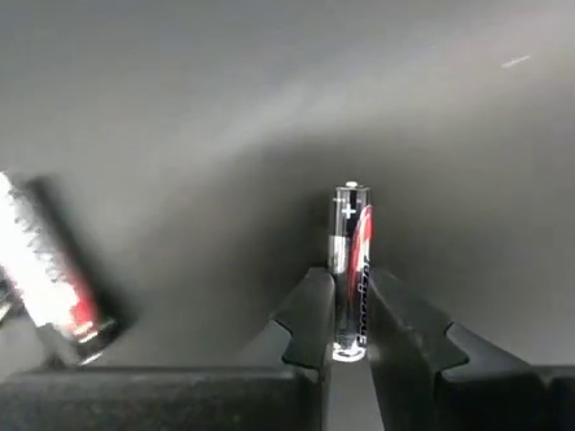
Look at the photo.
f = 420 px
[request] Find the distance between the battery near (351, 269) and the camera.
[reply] Roughly 4.2 inches.
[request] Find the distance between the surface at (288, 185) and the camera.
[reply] Roughly 4.8 inches.
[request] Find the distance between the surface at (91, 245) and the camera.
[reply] Roughly 4.9 inches.
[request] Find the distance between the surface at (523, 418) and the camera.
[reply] Roughly 1.5 inches.
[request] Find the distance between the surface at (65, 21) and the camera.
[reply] Roughly 4.7 inches.
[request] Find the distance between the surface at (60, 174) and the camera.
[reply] Roughly 4.8 inches.
